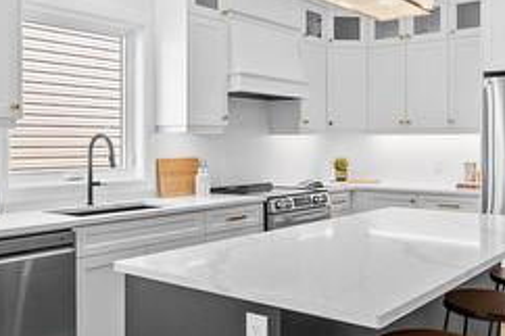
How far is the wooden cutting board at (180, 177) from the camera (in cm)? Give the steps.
Edge pixels: (154, 165), (201, 165)
Actual size ≈ 34.0 cm
Size in pixels = 201 - 154 = 47 px
Focal length ≈ 600 px
Depth = focal length * actual size / size in pixels = 600 * 34.0 / 47 = 434.0 cm
